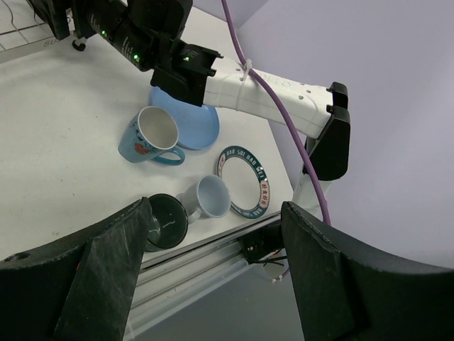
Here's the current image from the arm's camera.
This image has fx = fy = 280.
Locate the blue mug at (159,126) in 3D relative to the camera. Output x, y, z in millimetres, where the axes are x right, y down, z forward.
(-122, -85, 513)
